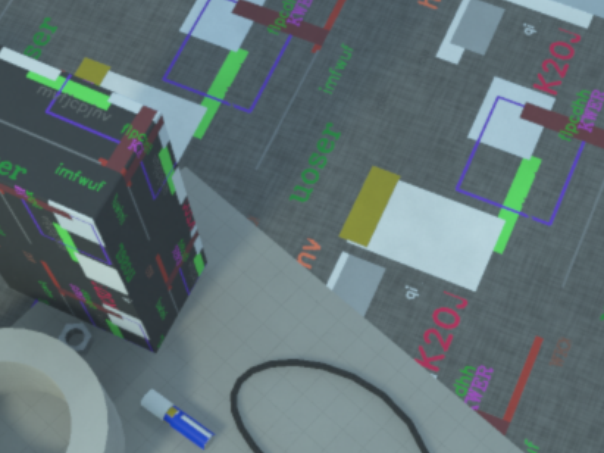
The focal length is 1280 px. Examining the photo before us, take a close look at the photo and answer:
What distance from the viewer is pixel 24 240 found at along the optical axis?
0.64 meters

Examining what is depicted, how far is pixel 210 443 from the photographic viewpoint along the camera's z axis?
0.69 metres

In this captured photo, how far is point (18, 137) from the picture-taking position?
582 millimetres

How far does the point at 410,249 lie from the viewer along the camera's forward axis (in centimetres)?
73.5

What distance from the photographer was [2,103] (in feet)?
1.94

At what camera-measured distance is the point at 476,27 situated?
2.618 feet
